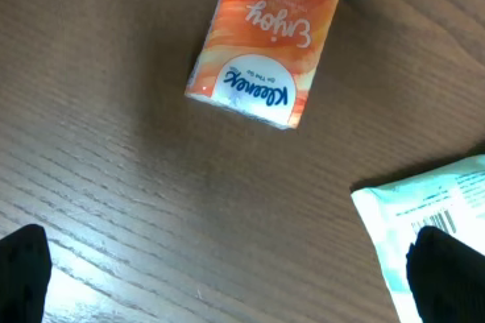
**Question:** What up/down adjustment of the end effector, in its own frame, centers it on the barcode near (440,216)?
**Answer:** down by 7.0 centimetres

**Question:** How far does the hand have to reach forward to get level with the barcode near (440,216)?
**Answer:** 9.0 centimetres

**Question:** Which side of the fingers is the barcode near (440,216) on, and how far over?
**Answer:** right by 10.5 centimetres

